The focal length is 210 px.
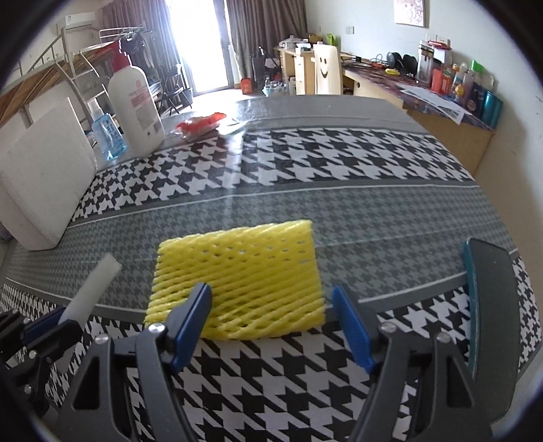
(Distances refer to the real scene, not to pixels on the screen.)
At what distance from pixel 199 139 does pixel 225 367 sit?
259 mm

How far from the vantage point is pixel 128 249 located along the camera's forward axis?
0.15 metres

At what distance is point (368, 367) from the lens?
2.37 inches

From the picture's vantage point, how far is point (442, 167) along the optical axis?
0.18 meters

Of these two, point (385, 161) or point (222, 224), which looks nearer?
point (222, 224)

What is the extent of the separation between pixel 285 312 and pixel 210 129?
0.25 metres

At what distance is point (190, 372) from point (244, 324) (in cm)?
4.6

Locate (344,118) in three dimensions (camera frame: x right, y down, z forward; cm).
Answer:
(10.6, -16.5, 25.7)

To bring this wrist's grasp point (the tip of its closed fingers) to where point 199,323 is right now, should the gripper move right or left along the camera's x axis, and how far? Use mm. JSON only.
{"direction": "left", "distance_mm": 36}

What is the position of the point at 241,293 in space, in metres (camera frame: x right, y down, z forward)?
(-0.016, 0.034, 0.109)

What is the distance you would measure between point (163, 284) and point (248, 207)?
0.09 m

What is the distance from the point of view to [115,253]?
0.480 feet

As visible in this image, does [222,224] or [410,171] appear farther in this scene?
[410,171]

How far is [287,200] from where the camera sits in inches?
6.41

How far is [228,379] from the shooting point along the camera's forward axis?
9.0 cm

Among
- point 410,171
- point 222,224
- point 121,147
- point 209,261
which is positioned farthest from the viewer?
point 121,147

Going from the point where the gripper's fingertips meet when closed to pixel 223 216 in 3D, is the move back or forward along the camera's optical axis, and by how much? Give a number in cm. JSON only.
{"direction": "forward", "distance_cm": 3.0}

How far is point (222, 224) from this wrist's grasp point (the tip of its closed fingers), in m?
0.06

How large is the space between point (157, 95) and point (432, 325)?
360.2 cm

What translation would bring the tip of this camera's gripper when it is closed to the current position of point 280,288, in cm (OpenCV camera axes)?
(0.4, -0.7, -2.1)

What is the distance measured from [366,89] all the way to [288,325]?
721mm

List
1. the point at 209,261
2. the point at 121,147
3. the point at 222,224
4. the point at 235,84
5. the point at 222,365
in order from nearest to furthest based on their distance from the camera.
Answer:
1. the point at 222,365
2. the point at 209,261
3. the point at 222,224
4. the point at 121,147
5. the point at 235,84

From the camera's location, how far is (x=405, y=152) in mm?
201

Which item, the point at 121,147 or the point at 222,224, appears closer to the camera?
the point at 222,224

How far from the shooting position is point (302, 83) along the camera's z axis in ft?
4.32

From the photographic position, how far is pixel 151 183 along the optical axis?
0.20 meters

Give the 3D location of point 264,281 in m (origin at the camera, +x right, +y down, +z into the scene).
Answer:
(-0.004, 0.027, 0.111)
